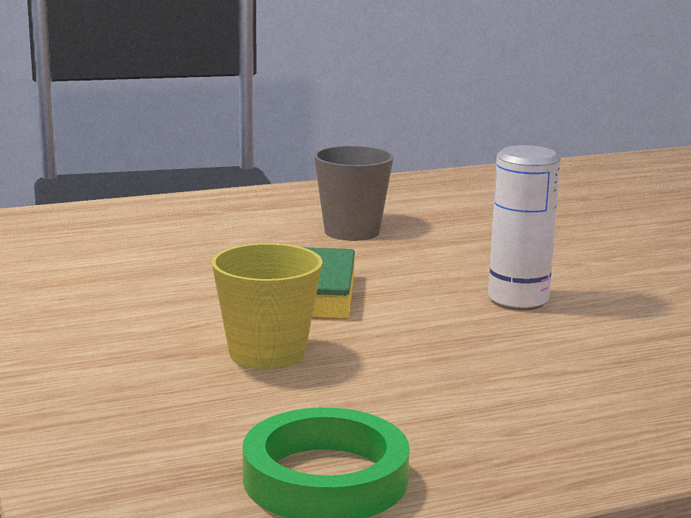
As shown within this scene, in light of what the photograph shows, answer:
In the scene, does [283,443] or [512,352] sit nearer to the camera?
[283,443]

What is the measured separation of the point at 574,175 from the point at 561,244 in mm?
265

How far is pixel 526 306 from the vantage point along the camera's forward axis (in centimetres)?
104.3

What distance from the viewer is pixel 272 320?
90.5cm

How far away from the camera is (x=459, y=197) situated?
1.364m

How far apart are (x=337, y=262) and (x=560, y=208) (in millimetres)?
362

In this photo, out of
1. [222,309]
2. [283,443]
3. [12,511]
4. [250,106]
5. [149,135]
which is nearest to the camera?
[12,511]

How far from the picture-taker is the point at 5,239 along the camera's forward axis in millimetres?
1198

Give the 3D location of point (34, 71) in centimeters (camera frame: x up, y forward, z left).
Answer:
(34.6, 225.5, 57.4)

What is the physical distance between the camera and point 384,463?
2.437 feet

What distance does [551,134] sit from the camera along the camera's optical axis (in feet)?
11.813

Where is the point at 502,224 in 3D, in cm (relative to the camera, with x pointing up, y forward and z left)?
(2.9, 102.8, -13.2)

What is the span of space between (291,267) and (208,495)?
0.842ft

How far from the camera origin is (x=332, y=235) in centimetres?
122.1

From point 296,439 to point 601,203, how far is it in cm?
66.1

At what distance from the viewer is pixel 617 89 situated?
3.606 m

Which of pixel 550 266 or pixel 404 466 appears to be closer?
pixel 404 466

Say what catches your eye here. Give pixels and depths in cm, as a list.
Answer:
- cup (267,306): 89.8 cm
